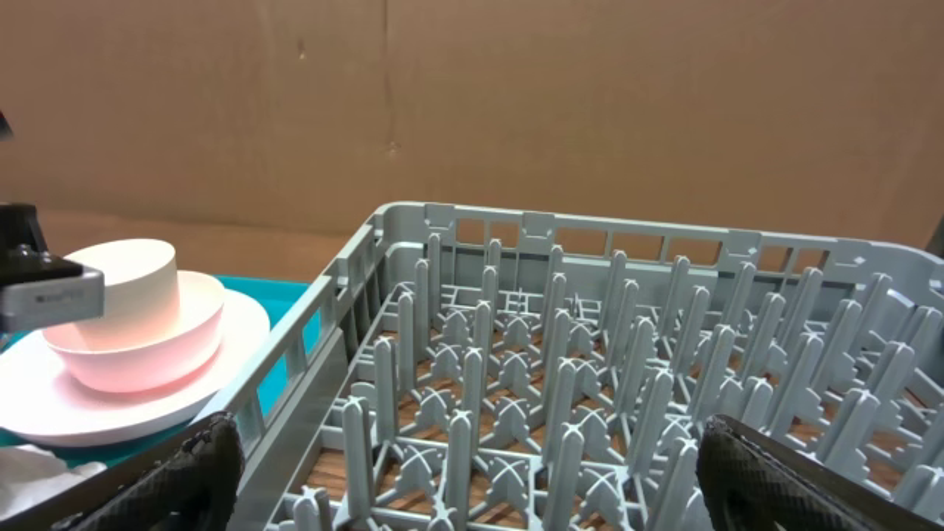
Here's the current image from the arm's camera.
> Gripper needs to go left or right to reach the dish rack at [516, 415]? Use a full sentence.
To grasp the dish rack at [516, 415], the jaws have to slide right.
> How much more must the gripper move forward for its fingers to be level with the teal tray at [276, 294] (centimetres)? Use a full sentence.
Depth-wise, along the approach, the teal tray at [276, 294] lies in front of the fingers by 35.1cm.
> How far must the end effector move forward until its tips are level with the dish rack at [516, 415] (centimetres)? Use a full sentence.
The approach-axis offset between the TCP and the dish rack at [516, 415] is 17.1cm.
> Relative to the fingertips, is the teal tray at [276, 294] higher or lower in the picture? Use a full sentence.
The teal tray at [276, 294] is higher in the picture.
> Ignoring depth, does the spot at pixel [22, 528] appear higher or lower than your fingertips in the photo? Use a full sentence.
In the photo, the spot at pixel [22, 528] appears lower than the fingertips.
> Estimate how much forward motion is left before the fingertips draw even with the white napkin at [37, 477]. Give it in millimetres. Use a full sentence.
Along the tool axis, the white napkin at [37, 477] sits beyond the tool tip by 113mm.
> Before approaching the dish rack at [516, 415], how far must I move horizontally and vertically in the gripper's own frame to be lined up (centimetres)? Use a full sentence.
The alignment correction needed for the dish rack at [516, 415] in the gripper's own frame is 3.1cm to the right and 14.8cm down.
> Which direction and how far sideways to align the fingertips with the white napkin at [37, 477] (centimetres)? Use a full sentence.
Laterally, the white napkin at [37, 477] lies away from the gripper tips by 23.4cm to the left.
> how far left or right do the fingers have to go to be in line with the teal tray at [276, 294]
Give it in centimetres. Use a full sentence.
To line the gripper up with the teal tray at [276, 294], it needs to move 19.5cm to the left.
